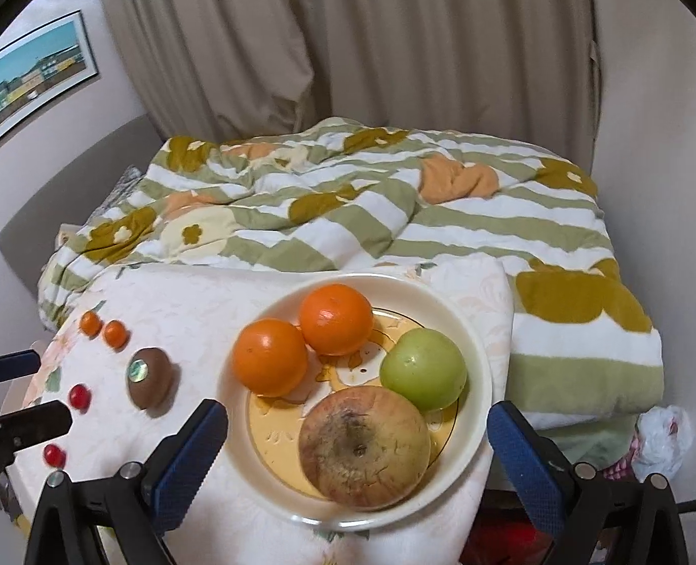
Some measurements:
nearer the camera, pixel (596,288) or pixel (339,99): Pixel (596,288)
distance between pixel (598,342) and pixel (596,288): 0.088 m
camera range to pixel (219,547): 0.149 m
pixel (420,260) depth estimate: 0.562 m
pixel (251,429) camera range: 0.211 m
